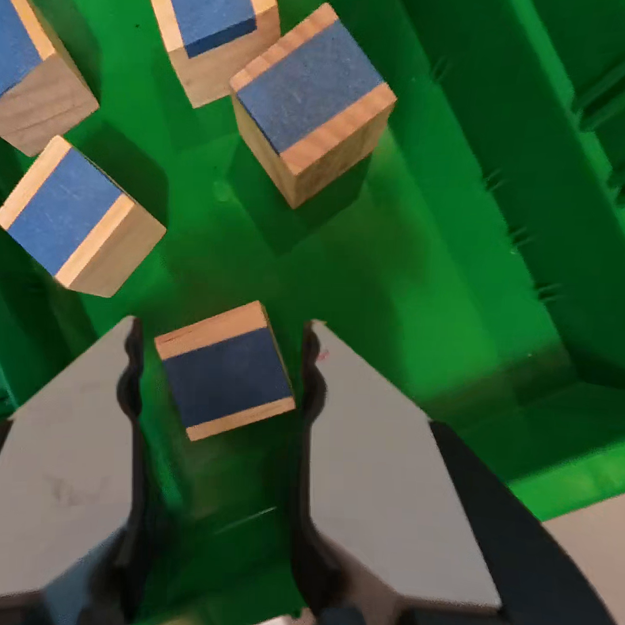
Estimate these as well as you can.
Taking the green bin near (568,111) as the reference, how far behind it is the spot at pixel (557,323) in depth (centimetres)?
4.3
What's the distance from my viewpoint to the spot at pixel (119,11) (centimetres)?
19.9
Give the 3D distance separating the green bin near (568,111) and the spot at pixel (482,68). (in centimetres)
3.8
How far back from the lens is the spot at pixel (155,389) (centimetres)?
19.0
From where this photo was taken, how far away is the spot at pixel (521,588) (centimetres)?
6.6
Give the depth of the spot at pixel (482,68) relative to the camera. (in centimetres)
17.8
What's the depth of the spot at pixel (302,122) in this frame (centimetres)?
15.9
